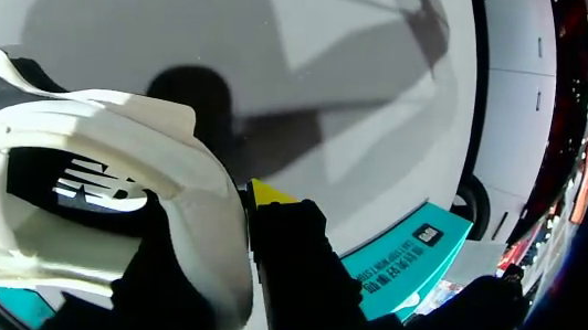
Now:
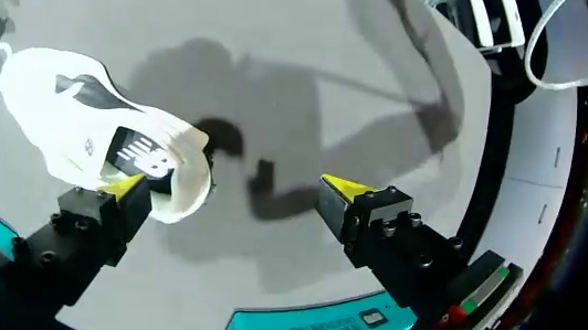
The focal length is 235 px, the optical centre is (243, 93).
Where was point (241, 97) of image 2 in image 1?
[204, 29]
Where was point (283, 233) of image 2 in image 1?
[304, 185]
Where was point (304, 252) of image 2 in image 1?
[332, 198]
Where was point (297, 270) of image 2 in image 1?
[330, 221]
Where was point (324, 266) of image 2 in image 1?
[355, 207]
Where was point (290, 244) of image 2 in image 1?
[314, 195]
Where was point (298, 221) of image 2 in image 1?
[317, 166]
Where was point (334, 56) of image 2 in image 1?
out of view
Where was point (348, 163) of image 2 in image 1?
[354, 82]
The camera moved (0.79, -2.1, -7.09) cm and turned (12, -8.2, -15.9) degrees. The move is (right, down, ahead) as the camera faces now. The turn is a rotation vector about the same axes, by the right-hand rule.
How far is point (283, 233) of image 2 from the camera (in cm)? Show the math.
Same point in image 1: (304, 185)
Lens distortion: too large to triangulate
Depth ≈ 27.7 cm
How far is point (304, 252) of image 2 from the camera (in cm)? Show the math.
Same point in image 1: (332, 198)
Lens distortion: too large to triangulate
Depth ≈ 28.2 cm
